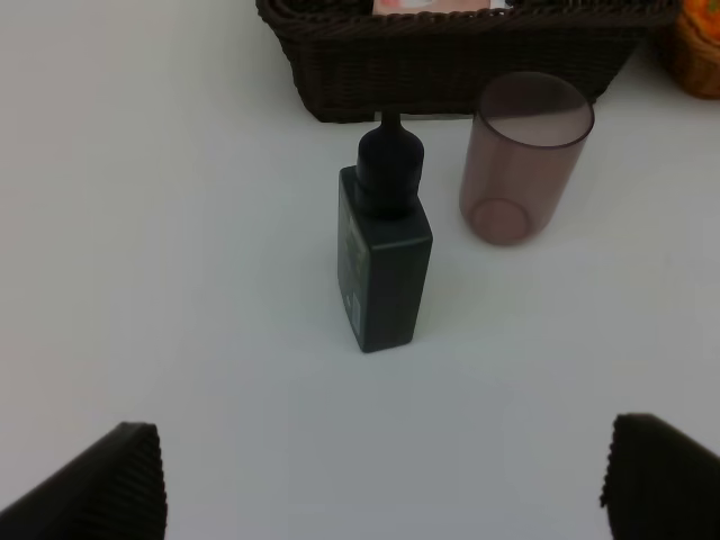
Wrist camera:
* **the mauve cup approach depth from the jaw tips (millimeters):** 315
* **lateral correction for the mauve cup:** right
